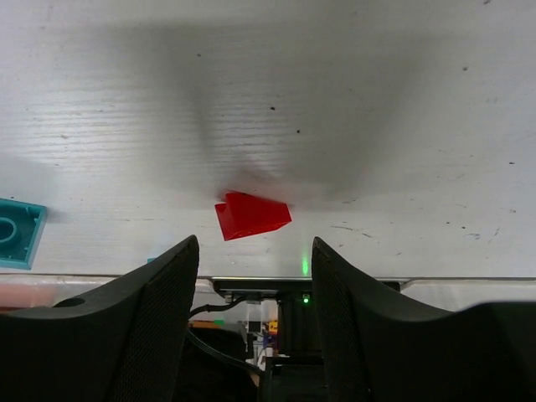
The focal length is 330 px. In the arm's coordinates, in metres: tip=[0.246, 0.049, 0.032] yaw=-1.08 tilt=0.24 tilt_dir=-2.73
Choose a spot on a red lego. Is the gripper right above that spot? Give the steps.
Red lego: pixel (251, 214)
Where the gripper would land: (255, 217)
Error right in the picture ≈ -0.002 m
Error up in the picture ≈ -0.001 m
Picture right, in the arm's axes = (cos(yaw), sin(yaw)) = (cos(-1.08), sin(-1.08)) = (0.471, -0.882)
Picture up, in the arm's axes = (-sin(yaw), cos(yaw)) = (0.882, 0.471)
Move = error right * picture right + error up * picture up = -0.002 * (0.471, -0.882) + (-0.001) * (0.882, 0.471) = (-0.002, 0.001) m
Goal = tip + move = (0.246, 0.049) + (-0.002, 0.001) = (0.244, 0.050) m
Length of the move = sqrt((-0.002)^2 + 0.001^2) = 0.002 m
Lined up (within 0.02 m)? 0.002 < 0.02, so yes
